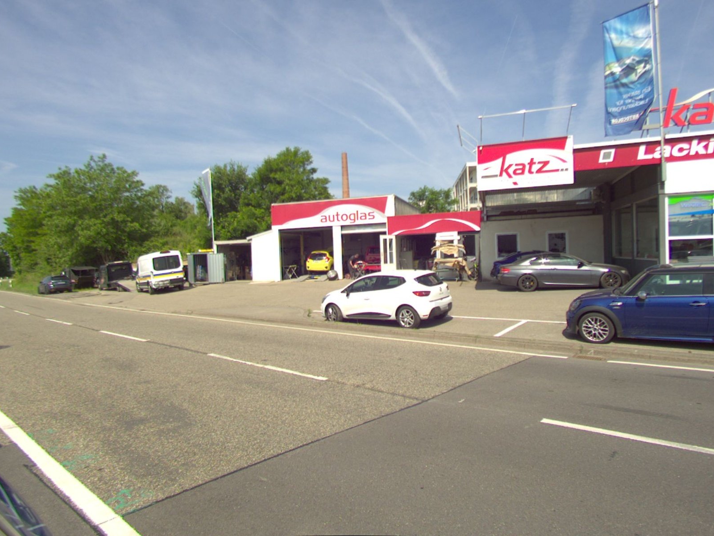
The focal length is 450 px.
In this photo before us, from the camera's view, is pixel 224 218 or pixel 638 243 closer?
pixel 638 243

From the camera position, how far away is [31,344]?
1096 centimetres

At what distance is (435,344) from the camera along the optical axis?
9.58 m

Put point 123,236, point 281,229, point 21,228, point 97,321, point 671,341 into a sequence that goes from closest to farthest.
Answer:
point 671,341
point 97,321
point 281,229
point 123,236
point 21,228

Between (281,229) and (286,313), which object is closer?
(286,313)

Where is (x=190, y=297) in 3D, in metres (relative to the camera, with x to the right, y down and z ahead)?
(-9.74, 1.67, 25.92)

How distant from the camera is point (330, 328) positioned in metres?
12.0

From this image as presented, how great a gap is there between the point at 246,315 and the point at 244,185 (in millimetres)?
27450

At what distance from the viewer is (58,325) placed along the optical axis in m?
15.8

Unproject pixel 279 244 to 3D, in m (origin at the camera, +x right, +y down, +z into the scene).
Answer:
(-4.99, -1.42, 28.46)

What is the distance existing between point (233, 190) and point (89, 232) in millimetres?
14570

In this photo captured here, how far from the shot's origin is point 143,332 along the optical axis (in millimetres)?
13162

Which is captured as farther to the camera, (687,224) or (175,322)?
(175,322)

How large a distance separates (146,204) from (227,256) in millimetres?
18357

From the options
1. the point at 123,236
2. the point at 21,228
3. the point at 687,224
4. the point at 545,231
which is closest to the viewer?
the point at 687,224

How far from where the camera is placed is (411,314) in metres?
11.2

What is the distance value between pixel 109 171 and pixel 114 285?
14222 mm

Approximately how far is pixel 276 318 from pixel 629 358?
1036 cm

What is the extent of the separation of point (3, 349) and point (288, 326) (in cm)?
673

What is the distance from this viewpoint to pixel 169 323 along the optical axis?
15862mm

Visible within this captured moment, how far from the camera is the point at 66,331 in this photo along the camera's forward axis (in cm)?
1374

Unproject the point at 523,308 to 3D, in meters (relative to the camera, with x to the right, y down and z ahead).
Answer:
(5.01, 1.20, 13.47)

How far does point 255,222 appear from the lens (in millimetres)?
39539
